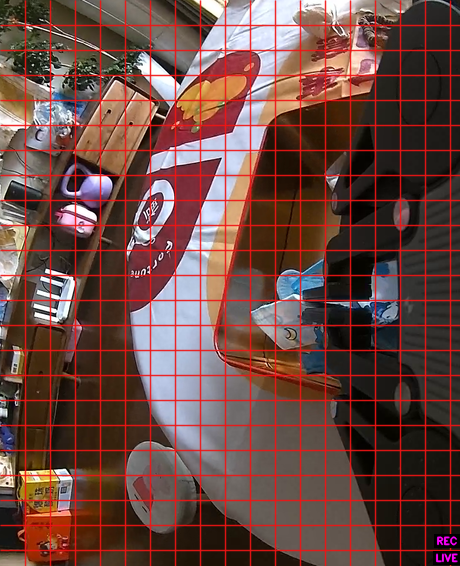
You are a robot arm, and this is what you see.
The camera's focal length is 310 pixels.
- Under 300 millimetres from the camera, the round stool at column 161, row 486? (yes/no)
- No
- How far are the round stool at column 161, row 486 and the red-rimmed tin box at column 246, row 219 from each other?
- 766 millimetres
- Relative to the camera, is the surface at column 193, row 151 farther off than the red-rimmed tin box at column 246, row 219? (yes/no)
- Yes
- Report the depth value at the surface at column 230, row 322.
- 200 millimetres
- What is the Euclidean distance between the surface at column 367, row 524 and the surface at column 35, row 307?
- 1703 millimetres
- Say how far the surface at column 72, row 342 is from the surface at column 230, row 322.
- 1699 millimetres
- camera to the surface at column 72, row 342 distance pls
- 1611 millimetres
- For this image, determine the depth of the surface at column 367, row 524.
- 142 millimetres
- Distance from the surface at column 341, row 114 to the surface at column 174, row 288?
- 240 millimetres
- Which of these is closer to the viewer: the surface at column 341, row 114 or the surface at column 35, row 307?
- The surface at column 341, row 114
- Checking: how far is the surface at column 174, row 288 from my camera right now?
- 340 millimetres
